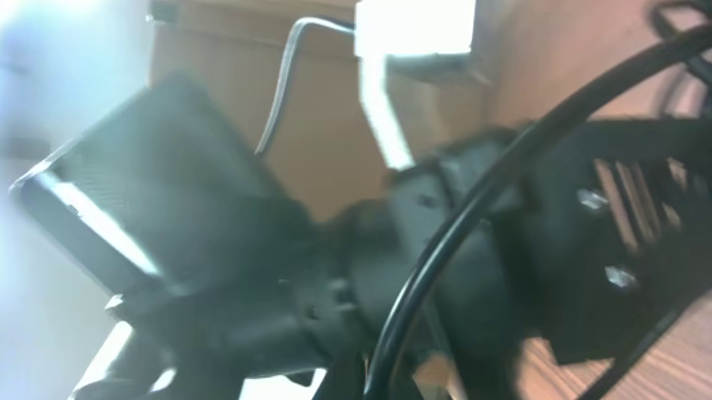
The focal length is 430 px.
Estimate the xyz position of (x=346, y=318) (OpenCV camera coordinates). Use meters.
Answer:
(-0.003, 0.037, 0.134)

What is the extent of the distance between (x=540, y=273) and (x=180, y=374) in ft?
0.44

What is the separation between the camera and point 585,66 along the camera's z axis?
529mm

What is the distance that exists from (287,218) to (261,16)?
903mm

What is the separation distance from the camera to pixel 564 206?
0.342ft

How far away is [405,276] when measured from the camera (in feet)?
0.41

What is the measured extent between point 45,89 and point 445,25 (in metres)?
2.76

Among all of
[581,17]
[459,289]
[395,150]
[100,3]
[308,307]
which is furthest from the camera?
[100,3]

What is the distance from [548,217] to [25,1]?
2.96 metres

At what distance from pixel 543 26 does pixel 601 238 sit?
678 millimetres

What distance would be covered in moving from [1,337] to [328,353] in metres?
2.89

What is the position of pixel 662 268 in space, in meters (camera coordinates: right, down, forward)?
(0.077, 0.017, 0.103)

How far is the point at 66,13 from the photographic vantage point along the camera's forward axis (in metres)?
2.25

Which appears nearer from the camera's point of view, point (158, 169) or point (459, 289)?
point (459, 289)

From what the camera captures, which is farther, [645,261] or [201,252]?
[201,252]

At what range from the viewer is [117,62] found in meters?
2.24

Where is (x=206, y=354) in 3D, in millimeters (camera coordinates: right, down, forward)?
(-57, 59, 163)

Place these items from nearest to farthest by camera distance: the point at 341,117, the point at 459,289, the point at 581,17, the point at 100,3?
the point at 459,289 → the point at 581,17 → the point at 341,117 → the point at 100,3

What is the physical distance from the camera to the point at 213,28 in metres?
0.94

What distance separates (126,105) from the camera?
121mm

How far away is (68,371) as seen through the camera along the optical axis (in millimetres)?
2252

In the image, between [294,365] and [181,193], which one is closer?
[181,193]

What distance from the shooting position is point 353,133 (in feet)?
3.03
